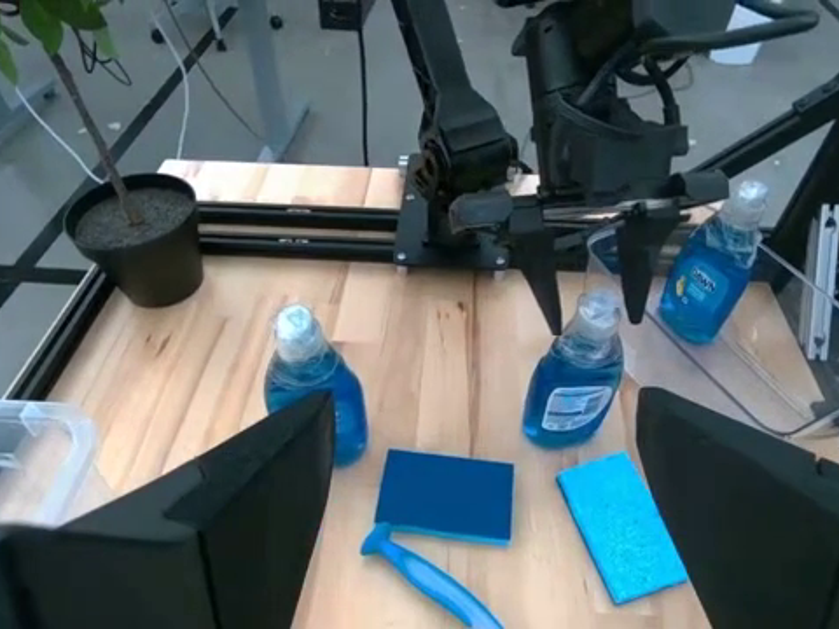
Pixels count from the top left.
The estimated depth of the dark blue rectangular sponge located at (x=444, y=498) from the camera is 44.2 centimeters.
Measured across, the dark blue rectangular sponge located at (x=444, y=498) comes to 6.2 centimeters.
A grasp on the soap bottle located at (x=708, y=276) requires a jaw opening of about 6.1 centimeters.
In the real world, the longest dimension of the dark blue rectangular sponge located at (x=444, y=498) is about 10.3 centimeters.
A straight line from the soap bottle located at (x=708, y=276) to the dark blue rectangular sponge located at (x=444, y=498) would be 30.9 centimeters long.
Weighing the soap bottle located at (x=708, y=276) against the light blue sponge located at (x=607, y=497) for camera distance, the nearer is the light blue sponge.
